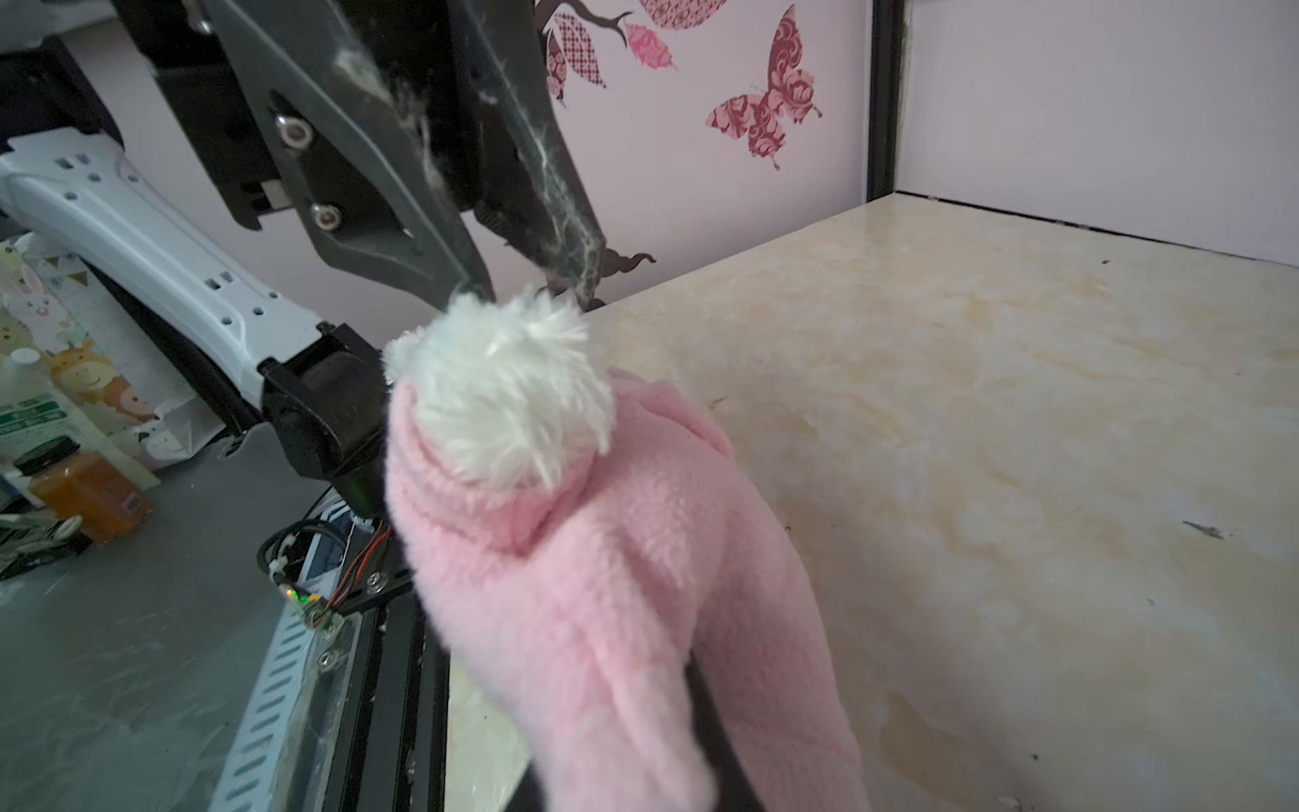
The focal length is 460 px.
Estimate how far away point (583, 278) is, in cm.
10.7
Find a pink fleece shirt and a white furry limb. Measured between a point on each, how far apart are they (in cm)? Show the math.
Pink fleece shirt: at (575, 587), depth: about 6.4 cm
White furry limb: at (516, 410), depth: about 7.0 cm
Offset across the image: about 2.5 cm
Depth offset = 7.0 - 6.4 = 0.6 cm
Total distance = sqrt(offset across the image^2 + depth offset^2) = sqrt(2.5^2 + 0.6^2) = 2.6 cm
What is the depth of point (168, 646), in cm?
35.0
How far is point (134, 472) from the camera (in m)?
0.543
